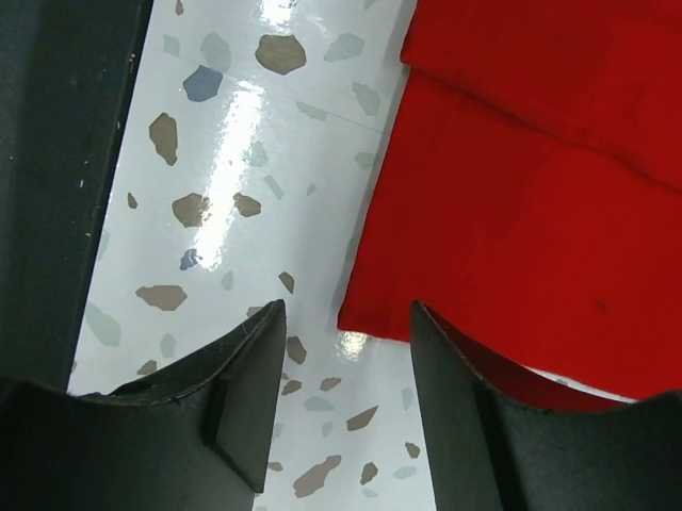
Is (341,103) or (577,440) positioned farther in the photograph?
(341,103)

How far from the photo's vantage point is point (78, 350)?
184 millimetres

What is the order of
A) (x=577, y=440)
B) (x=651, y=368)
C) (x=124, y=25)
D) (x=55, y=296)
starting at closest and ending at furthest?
1. (x=577, y=440)
2. (x=124, y=25)
3. (x=55, y=296)
4. (x=651, y=368)

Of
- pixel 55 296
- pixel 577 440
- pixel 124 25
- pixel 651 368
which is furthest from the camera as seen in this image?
pixel 651 368

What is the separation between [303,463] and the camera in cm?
20.4

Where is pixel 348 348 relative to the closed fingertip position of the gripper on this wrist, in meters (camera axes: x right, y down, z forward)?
(0.001, 0.021, 0.041)

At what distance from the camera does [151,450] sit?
53 mm

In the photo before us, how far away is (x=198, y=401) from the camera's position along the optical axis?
0.217ft

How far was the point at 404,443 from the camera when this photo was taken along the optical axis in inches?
8.02

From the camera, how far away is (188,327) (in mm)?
184

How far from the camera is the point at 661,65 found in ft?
0.54

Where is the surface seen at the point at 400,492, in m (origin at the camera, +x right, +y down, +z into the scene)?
(0.026, 0.116, 0.210)

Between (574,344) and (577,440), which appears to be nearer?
(577,440)

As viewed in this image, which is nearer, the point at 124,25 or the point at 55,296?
the point at 124,25

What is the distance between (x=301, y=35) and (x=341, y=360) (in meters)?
0.14

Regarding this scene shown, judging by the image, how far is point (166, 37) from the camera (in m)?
0.16

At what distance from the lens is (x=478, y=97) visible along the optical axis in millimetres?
165

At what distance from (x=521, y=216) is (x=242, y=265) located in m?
0.12

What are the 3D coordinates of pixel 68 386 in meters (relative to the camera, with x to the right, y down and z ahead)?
(-0.127, 0.057, 0.188)

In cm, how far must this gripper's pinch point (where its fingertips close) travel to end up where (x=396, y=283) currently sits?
3.9

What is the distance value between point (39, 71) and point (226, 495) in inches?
6.49

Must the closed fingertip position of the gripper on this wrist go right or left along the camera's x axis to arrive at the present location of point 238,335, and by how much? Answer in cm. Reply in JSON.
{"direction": "left", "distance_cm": 2.8}

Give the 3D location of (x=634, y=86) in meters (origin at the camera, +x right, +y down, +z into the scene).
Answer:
(0.115, -0.071, 0.167)

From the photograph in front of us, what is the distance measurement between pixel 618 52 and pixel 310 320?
0.17m

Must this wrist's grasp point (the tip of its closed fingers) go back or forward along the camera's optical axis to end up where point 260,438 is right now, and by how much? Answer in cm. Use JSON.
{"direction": "back", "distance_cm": 3.9}

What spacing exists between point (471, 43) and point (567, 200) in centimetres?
7.6

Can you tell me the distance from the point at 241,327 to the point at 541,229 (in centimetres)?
13.2
